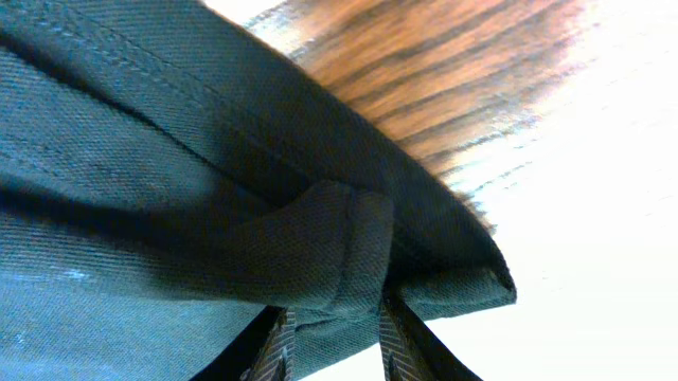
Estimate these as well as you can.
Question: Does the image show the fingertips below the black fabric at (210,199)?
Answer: Yes.

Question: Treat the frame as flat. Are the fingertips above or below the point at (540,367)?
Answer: Above.

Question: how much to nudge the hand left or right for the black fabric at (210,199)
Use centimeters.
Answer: 3.2 cm left.

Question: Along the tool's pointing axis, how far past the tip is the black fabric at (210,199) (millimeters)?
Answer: 7 mm.

